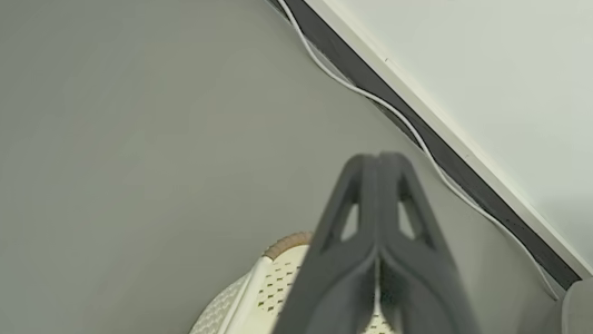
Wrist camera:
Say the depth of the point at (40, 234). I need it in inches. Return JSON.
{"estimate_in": 18.2}
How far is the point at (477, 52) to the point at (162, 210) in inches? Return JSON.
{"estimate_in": 16.9}
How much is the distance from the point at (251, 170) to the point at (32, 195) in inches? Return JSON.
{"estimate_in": 8.6}
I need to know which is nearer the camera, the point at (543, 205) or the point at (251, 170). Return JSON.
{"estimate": "point at (251, 170)"}
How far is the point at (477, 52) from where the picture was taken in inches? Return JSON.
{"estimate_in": 26.6}
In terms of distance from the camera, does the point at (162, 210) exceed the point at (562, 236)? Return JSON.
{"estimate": false}
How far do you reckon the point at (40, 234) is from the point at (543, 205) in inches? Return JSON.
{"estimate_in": 26.9}
